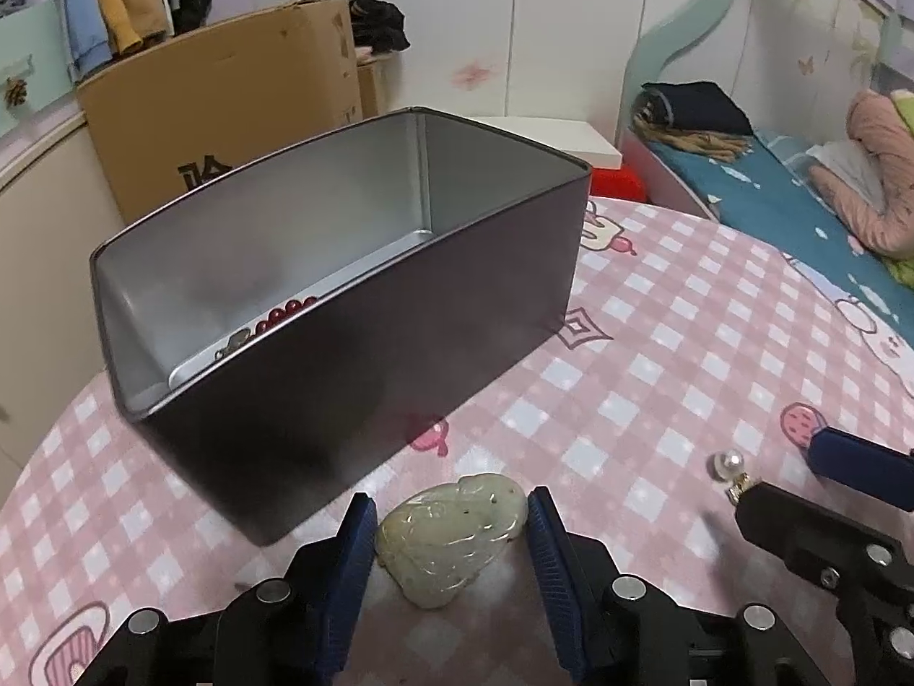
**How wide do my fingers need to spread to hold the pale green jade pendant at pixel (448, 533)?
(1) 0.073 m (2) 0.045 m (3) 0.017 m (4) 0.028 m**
4

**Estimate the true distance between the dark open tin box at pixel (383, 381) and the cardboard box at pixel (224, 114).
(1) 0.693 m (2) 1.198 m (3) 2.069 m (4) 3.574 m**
1

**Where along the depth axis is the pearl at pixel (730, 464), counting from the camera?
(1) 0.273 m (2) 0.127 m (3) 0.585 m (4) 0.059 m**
2

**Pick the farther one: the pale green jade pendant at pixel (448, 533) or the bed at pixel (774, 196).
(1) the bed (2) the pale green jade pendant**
1

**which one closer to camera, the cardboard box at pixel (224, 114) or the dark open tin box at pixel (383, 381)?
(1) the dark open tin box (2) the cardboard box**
1

